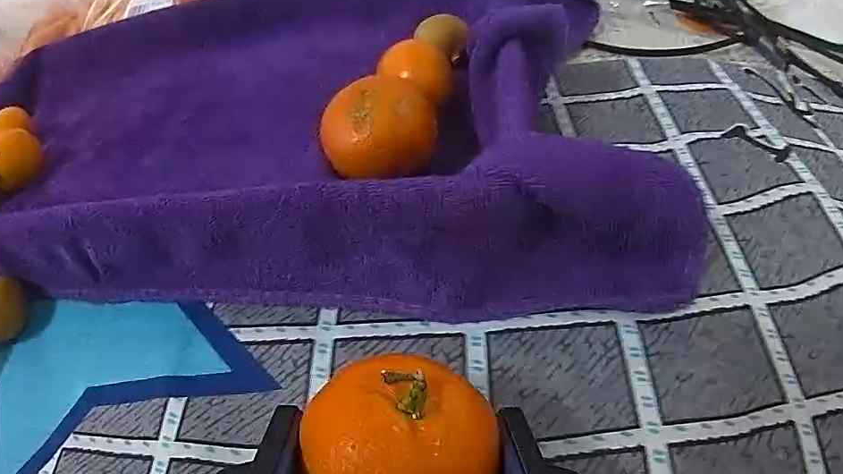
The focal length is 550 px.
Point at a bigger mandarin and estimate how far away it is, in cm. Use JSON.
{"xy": [400, 457], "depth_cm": 9.1}
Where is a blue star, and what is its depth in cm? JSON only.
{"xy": [77, 357], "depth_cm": 16.5}
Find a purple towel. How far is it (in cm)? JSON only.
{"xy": [187, 179], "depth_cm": 21.5}
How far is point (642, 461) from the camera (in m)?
0.117
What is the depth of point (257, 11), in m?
0.294
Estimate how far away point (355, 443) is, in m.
0.093
